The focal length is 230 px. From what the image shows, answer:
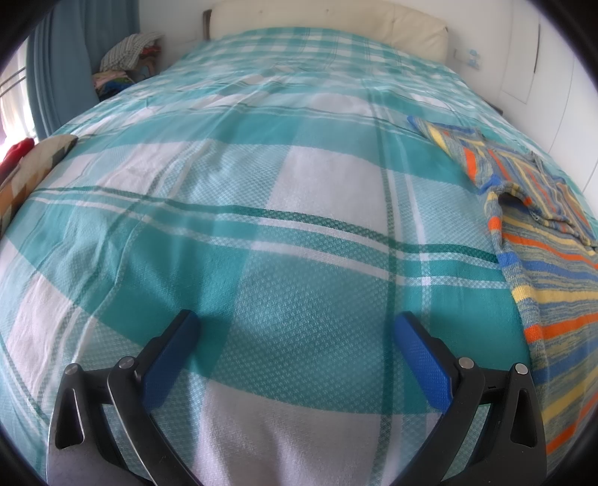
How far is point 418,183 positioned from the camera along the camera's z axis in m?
0.149

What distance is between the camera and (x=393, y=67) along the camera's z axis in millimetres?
751

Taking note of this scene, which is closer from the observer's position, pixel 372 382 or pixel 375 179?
pixel 372 382

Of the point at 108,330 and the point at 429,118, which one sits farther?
the point at 429,118

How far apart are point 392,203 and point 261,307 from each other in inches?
3.94

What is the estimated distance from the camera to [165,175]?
0.146m

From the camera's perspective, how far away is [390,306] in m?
0.091

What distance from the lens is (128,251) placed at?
10.2 centimetres

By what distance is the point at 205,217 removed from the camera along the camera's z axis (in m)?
0.119

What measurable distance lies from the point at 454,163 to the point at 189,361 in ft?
0.815

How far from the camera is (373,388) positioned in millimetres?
69

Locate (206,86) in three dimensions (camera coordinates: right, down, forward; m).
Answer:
(-0.172, -0.315, 0.349)

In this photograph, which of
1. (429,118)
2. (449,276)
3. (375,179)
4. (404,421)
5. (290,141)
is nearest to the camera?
(404,421)

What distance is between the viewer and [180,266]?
0.323 ft

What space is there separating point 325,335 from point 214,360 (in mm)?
43

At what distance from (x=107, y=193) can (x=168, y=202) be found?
0.073 m

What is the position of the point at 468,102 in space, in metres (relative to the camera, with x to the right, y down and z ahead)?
(0.552, -0.456, 0.466)

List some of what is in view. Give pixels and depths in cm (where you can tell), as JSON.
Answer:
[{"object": "checked bedspread", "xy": [261, 209], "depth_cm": 12.4}, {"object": "curtain", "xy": [63, 67]}, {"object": "striped knit garment", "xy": [541, 239]}]
